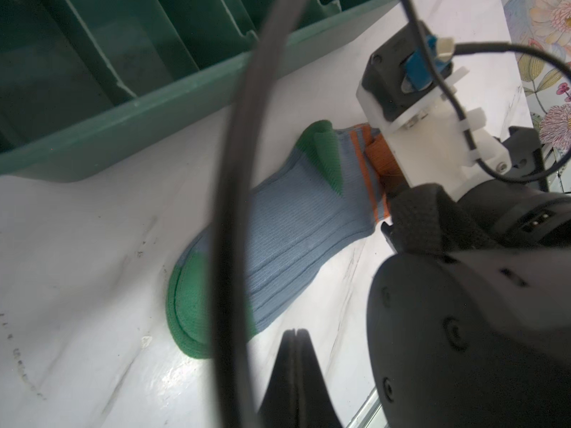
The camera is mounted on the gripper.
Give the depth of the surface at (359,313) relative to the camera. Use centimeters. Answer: 23.3
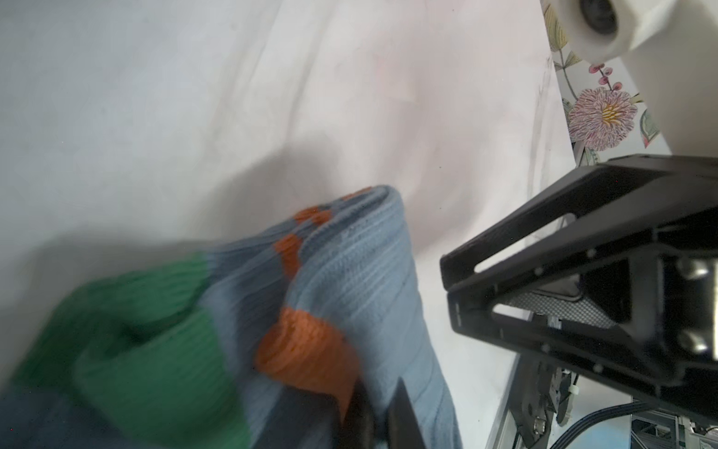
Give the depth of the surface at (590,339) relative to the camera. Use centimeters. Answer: 11.1
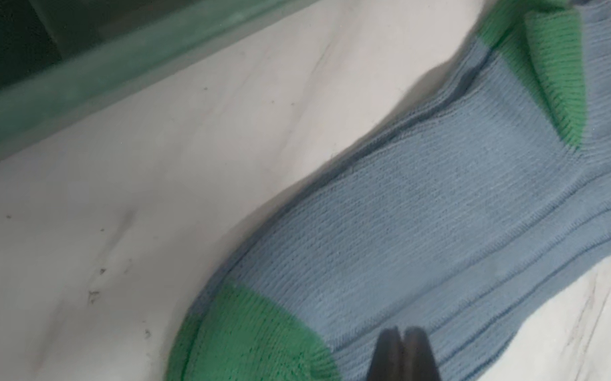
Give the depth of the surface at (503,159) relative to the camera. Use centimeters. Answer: 15.5
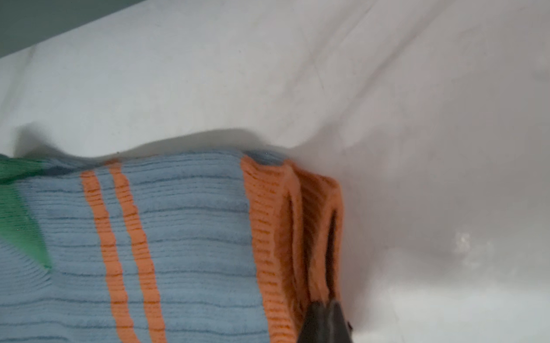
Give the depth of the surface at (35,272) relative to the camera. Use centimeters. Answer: 17.7
